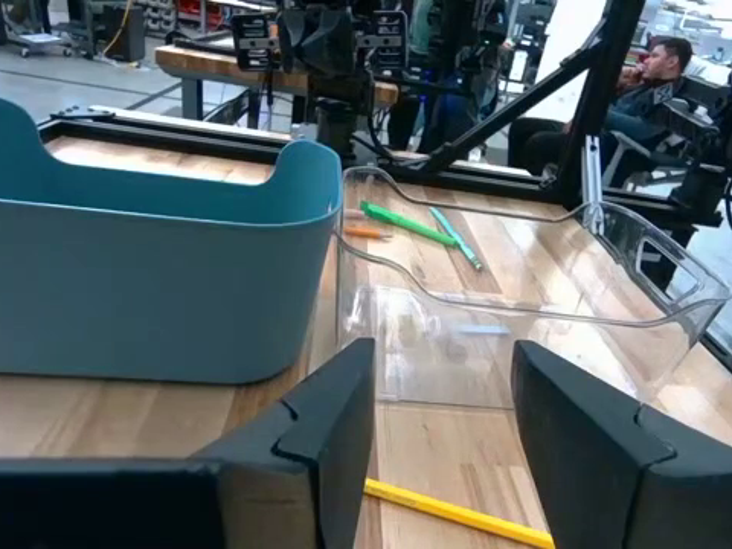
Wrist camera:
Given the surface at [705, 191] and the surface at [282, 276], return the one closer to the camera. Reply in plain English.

The surface at [282, 276], it seems.

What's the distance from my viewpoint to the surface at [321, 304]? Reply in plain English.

Maybe 41.0 cm.

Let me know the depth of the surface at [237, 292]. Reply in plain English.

Roughly 26.8 cm.

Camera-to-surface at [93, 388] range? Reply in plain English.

30.0 cm, roughly.

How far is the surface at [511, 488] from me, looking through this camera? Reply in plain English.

Estimated at 27.2 cm.

